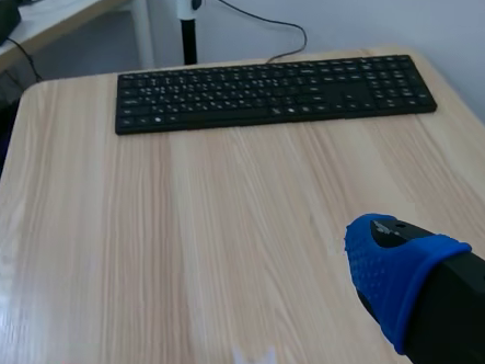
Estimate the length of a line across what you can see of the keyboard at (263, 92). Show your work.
Actual size: about 41.5 cm
Edge pixels: (115, 104), (423, 81)
Apparent size = sqrt((423 - 115)^2 + (104 - 81)^2) = 309 px
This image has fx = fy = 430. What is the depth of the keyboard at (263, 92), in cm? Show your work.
Distance from the camera = focal length * actual size / apparent size = 430 * 41.5 / 309 = 57.8 cm
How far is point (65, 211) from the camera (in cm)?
46.7
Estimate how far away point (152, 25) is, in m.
0.91
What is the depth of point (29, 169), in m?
0.51
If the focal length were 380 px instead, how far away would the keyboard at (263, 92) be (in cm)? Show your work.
Distance from the camera = focal length * actual size / apparent size = 380 * 41.5 / 309 = 51.0 cm
